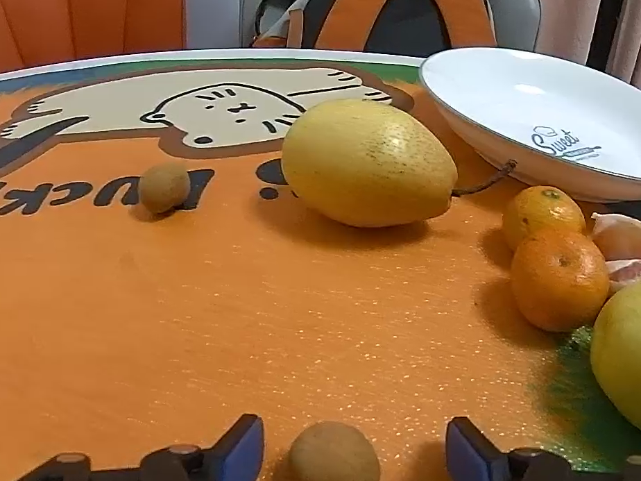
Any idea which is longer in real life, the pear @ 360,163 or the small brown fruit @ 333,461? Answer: The pear
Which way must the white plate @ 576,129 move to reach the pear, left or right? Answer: Left
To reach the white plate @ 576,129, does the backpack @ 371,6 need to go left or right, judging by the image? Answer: Right
